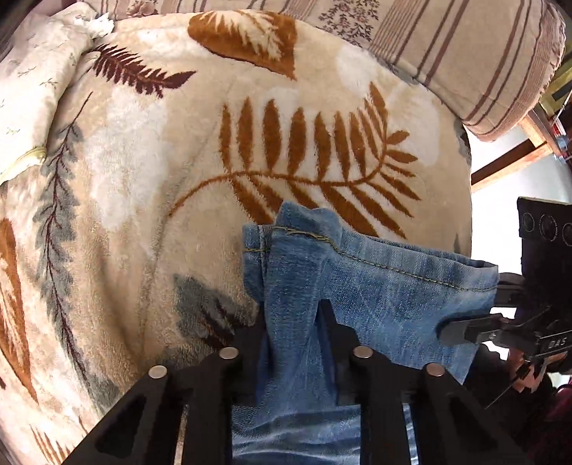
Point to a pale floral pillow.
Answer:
(26, 83)

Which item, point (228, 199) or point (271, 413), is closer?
point (271, 413)

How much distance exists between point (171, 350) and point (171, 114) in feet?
0.60

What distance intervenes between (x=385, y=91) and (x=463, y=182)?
13.2 cm

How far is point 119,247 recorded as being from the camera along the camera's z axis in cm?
14.4

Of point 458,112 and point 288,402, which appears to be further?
point 458,112

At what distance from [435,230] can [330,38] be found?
0.782ft

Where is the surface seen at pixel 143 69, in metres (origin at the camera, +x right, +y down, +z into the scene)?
(-0.155, -0.178, 0.183)

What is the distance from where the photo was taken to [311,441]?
115mm

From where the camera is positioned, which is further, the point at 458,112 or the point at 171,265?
the point at 458,112

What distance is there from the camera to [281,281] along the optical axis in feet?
0.37

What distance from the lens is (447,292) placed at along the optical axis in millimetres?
135

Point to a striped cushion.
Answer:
(428,28)

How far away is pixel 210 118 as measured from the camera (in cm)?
17.4

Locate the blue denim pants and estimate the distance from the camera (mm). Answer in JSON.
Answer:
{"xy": [374, 288], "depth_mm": 134}

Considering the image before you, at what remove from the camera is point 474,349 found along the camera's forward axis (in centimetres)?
12.9

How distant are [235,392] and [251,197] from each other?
124 millimetres

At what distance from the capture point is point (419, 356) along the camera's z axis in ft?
0.45

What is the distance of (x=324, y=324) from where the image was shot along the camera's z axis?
0.10m

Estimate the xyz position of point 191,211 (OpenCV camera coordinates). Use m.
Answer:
(-0.064, -0.014, 0.156)
